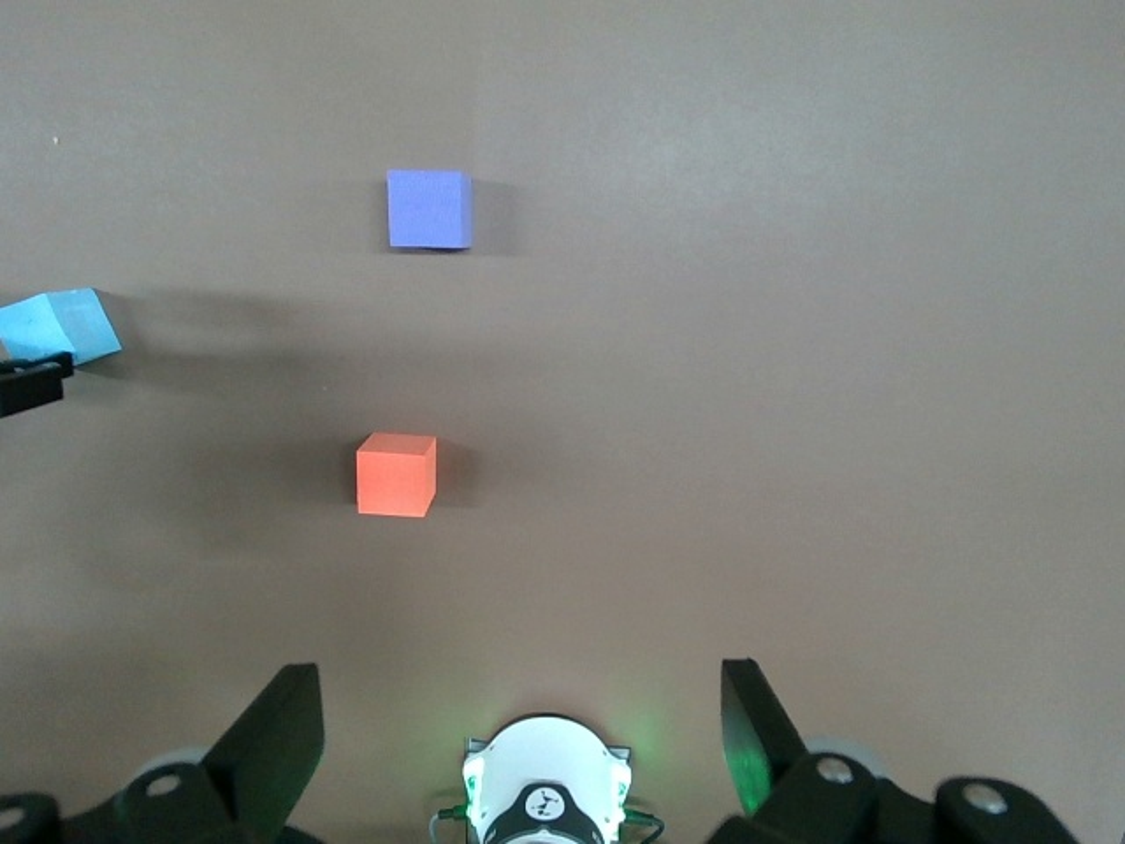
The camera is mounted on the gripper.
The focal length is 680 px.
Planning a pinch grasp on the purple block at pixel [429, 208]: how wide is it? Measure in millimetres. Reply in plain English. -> For the purple block at pixel [429, 208], the width is 68 millimetres.
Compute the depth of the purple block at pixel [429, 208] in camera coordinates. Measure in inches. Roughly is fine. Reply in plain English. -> The range from the camera to the purple block at pixel [429, 208] is 22 inches.
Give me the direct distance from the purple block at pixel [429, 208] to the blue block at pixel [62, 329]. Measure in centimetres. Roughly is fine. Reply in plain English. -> The segment joining the purple block at pixel [429, 208] and the blue block at pixel [62, 329] has a length of 34 centimetres.
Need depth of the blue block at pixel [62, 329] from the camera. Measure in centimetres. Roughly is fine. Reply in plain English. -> Looking through the camera, the blue block at pixel [62, 329] is about 58 centimetres away.
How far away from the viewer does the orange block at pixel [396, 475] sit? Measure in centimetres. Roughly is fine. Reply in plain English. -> The orange block at pixel [396, 475] sits 61 centimetres from the camera.
